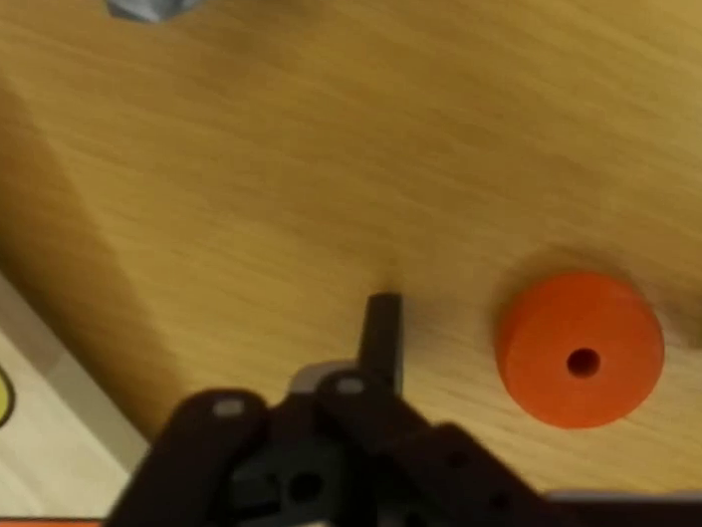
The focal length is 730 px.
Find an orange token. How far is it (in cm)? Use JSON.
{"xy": [578, 339], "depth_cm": 16.3}
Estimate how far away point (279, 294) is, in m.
0.165
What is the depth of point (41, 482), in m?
0.154
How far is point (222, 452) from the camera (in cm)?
10.1
